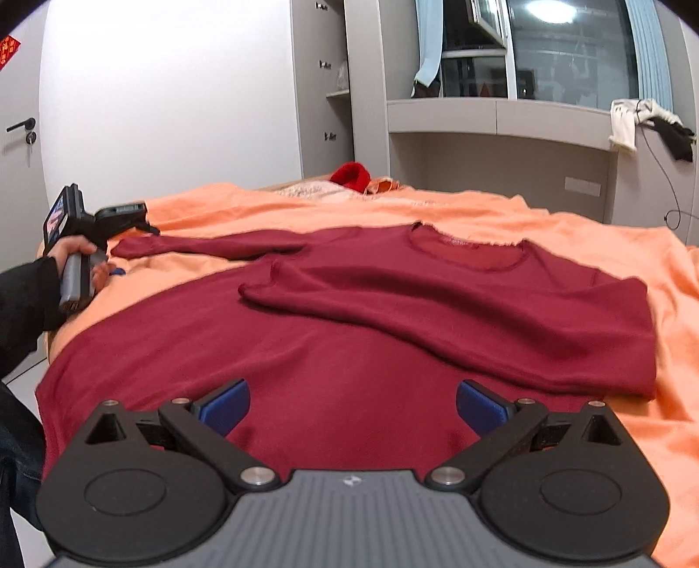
In camera coordinates, the point at (x=292, y=137) has a depth of 6 feet.
The distance from the camera to the point at (x=491, y=186) is 7 feet.
In the real scene, the point at (x=422, y=187) and the point at (x=392, y=37) are separated by 4 feet, point to point.
In this image, the depth of the point at (x=392, y=37) is roughly 5 feet.
Of the two, the point at (x=491, y=172) and the point at (x=479, y=254), the farther is the point at (x=491, y=172).
Along the camera's viewing axis, the point at (x=422, y=187) is 7 feet out.
